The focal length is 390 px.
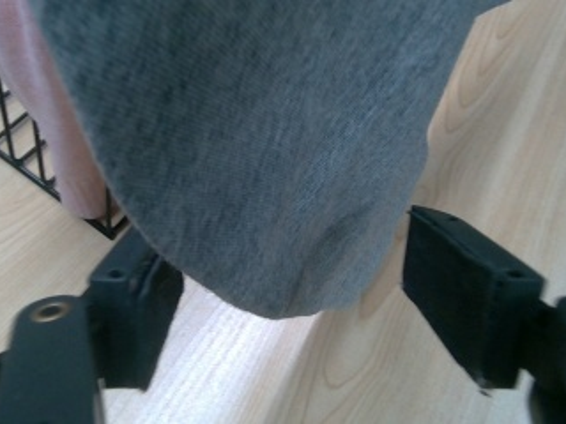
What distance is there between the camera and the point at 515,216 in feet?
0.852

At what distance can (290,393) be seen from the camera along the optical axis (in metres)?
0.206

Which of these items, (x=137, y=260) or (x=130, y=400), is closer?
(x=137, y=260)

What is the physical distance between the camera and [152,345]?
0.250ft

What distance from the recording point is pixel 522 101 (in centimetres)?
30.5

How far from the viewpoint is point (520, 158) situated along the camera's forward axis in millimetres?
281

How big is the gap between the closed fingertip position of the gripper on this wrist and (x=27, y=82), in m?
0.132

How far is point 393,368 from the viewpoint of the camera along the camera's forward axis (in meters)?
0.214

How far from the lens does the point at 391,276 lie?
0.779 feet

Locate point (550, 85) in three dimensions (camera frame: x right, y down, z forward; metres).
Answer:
(0.208, -0.099, 0.314)

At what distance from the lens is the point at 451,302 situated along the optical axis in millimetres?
88

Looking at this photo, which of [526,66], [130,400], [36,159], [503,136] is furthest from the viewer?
[526,66]

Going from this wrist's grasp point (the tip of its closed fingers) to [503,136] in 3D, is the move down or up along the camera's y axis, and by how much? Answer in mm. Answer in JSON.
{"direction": "up", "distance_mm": 62}

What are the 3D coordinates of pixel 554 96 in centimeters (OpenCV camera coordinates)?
(20.7, -8.9, 30.9)

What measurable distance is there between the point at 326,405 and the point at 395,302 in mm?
70

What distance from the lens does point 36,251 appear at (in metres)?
0.233

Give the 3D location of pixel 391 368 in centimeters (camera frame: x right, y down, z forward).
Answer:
(5.9, 8.6, 21.4)

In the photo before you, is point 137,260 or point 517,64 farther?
point 517,64

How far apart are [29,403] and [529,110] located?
0.350 m

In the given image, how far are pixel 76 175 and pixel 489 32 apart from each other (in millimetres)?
346

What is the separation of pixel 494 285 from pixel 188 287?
0.608ft

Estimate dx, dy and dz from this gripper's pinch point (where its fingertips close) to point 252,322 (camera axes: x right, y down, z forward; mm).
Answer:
(-19, 56, 107)

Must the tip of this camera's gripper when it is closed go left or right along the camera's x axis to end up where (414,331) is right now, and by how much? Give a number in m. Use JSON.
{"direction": "right", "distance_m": 0.073}

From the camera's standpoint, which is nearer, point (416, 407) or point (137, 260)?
point (137, 260)

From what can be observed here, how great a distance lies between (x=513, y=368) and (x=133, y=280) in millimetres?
76

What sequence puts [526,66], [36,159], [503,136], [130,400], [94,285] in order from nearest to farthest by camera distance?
[94,285], [130,400], [36,159], [503,136], [526,66]
